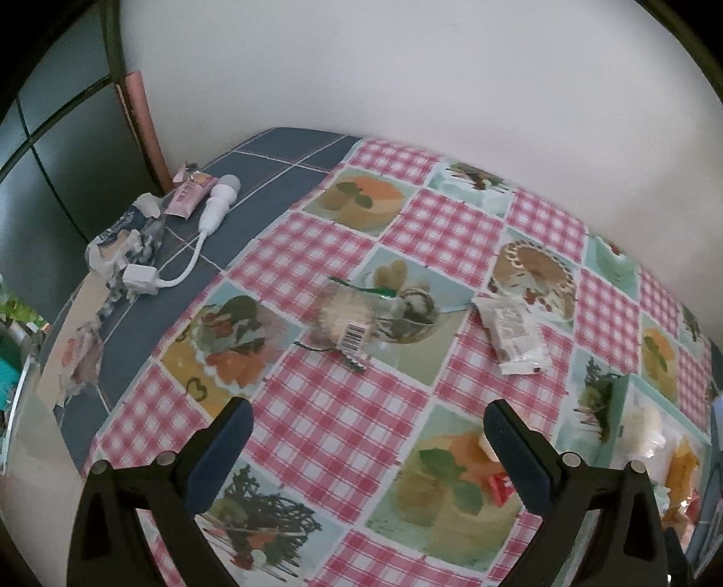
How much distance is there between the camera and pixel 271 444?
198mm

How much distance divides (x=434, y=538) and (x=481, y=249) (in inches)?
11.87

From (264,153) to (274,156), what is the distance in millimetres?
34

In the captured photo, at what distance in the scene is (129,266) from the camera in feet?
0.791

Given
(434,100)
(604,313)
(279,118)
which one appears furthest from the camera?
(279,118)

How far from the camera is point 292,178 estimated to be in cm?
38.7

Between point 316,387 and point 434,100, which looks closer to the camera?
point 316,387

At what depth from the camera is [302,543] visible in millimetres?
156

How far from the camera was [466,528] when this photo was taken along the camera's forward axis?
0.527 feet

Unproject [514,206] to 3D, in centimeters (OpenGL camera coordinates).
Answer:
(20.6, 15.5, -32.6)

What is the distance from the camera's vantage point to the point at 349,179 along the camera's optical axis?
0.370 m

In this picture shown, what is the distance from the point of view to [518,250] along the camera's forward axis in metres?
0.302

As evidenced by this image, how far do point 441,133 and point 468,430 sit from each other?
443 millimetres

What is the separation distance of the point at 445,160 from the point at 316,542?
48.1 centimetres

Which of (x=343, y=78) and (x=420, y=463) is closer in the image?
(x=420, y=463)

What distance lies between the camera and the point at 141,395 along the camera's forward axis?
21.0 cm

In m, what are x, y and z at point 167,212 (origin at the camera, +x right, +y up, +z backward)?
(-0.305, 0.162, -0.325)

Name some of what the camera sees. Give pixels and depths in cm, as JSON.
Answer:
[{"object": "barcode", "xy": [353, 338], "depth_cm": 22.6}, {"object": "white wrapped bar", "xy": [515, 332], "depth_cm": 22.9}, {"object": "pink bar", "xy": [187, 194], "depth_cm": 33.4}]
